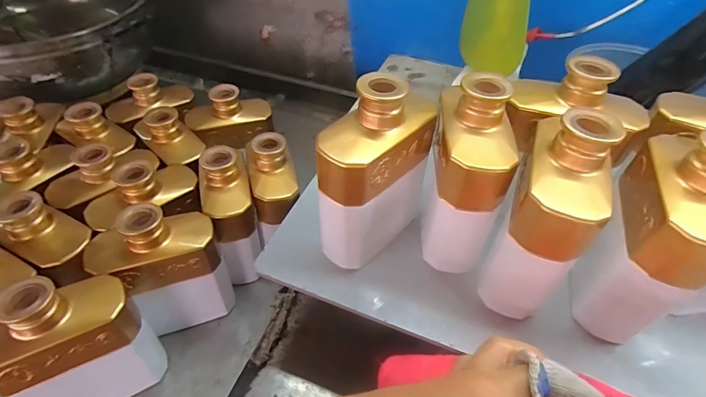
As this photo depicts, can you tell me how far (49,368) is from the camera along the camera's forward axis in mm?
295

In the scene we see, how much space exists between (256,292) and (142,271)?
154 mm

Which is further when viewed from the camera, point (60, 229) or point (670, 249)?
point (60, 229)

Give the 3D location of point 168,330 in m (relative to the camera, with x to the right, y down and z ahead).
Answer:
(-0.206, 0.147, 0.418)

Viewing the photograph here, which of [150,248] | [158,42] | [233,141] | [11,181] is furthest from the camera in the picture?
[158,42]

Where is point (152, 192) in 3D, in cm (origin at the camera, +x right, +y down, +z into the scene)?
(-20.4, -0.6, 38.0)

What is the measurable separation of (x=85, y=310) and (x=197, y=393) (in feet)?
0.49

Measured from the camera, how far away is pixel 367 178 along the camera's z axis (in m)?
0.27

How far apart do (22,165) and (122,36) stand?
11.91 inches

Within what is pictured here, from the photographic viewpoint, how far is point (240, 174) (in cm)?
41.7

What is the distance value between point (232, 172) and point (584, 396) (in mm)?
356

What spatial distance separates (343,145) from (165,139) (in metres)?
0.28

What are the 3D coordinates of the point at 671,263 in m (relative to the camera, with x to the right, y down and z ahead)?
(0.209, 0.043, 0.246)

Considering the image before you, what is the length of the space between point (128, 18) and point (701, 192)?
739 millimetres

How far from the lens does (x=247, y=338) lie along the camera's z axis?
16.81 inches

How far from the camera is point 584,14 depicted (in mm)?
472

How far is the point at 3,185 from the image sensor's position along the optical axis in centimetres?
38.4

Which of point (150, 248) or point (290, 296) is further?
point (290, 296)

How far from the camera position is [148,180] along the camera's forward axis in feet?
1.22

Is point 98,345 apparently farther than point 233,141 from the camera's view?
No

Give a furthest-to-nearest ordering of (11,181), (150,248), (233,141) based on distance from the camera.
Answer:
(233,141)
(11,181)
(150,248)

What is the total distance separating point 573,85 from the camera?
0.31 m

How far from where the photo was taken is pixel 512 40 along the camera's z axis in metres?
0.40
